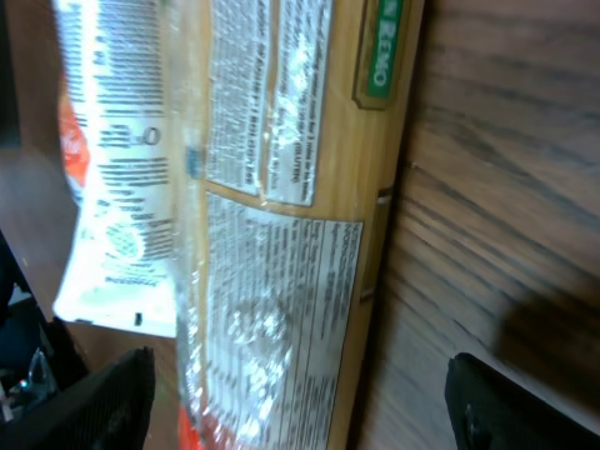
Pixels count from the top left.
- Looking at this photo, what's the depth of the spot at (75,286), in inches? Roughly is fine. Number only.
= 7
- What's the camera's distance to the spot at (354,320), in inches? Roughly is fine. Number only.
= 4
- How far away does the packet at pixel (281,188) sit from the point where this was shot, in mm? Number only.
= 99
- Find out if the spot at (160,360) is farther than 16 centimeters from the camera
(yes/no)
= Yes
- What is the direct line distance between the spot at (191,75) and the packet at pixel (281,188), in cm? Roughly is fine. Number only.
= 4
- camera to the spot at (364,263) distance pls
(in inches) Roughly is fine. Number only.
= 4
